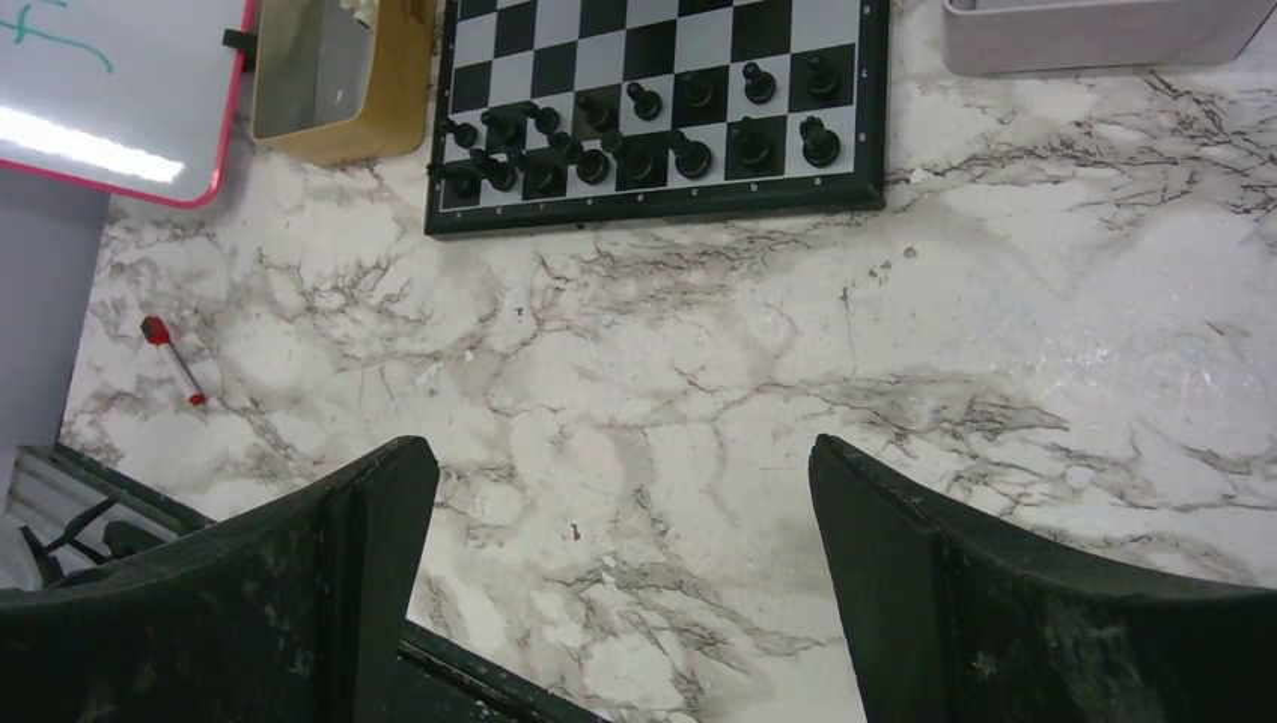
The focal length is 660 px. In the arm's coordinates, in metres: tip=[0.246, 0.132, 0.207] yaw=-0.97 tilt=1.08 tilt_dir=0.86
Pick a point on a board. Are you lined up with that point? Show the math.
Board: at (542, 51)
Going straight down, the gripper lands at: (806, 455)
Gap right in the image ~ -0.140 m
Gap up in the image ~ 0.244 m
Image right, in the arm's axes = (cos(yaw), sin(yaw)) = (cos(-0.97), sin(-0.97)) = (0.565, -0.825)
Image up, in the arm's axes = (-sin(yaw), cos(yaw)) = (0.825, 0.565)
Move = gap right * image right + gap up * image up = -0.140 * (0.565, -0.825) + 0.244 * (0.825, 0.565) = (0.122, 0.253) m
Goal = tip + move = (0.246, 0.132) + (0.122, 0.253) = (0.368, 0.385) m
Length of the move = sqrt(0.122**2 + 0.253**2) = 0.281 m
Lined up (within 0.02 m)? 0.281 >= 0.02, so no
